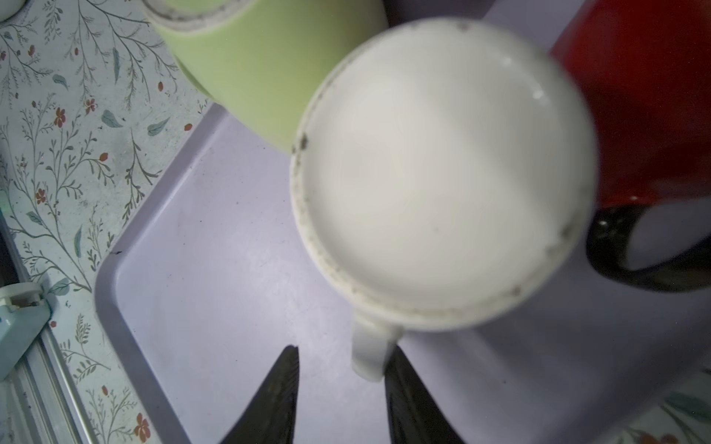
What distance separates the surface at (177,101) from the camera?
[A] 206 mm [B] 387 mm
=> [A] 206 mm
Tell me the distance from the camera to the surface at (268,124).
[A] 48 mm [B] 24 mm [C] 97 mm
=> [C] 97 mm
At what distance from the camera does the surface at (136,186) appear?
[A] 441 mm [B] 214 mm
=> [B] 214 mm
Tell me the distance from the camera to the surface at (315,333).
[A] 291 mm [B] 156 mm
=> [B] 156 mm
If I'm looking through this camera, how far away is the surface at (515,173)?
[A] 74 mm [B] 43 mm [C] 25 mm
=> [B] 43 mm
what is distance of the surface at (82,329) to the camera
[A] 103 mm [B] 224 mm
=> [B] 224 mm
